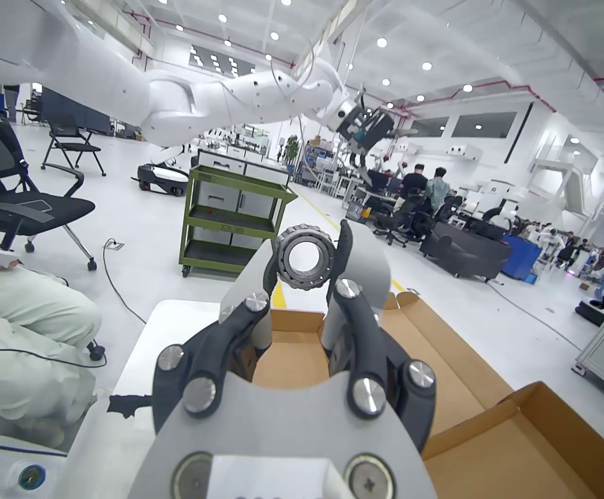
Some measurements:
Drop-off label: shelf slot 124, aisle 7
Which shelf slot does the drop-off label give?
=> The label gives shelf slot 124.
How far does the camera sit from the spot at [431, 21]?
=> 10.2 feet
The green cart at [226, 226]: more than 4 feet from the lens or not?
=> Yes
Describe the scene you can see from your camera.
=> My gripper is holding a ring-shaped metal part above a work surface, in a large, bright room with white walls and a pale floor. A white robot arm stretches across the upper left, with black chairs and a shelved cart beyond it. Further back on the right, people are gathered around desks and equipment.
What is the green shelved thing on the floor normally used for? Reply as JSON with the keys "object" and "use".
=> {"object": "green cart", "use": "holding and moving tools, parts or supplies around a workspace"}
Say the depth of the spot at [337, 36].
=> 12.5 feet
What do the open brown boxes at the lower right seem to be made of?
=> They seem to be made of cardboard.
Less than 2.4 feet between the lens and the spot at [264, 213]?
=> No
